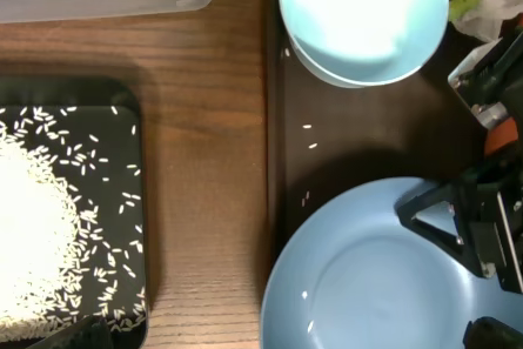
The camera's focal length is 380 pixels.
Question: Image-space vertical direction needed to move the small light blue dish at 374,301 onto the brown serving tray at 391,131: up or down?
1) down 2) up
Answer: 2) up

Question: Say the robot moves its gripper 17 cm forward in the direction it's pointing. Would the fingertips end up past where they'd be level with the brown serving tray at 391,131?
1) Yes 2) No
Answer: 2) No

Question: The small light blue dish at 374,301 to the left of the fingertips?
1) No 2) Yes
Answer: 1) No

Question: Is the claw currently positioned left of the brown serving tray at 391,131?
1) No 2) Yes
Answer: 2) Yes

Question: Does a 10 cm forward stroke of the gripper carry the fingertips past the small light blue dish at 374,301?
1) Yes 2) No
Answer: 2) No

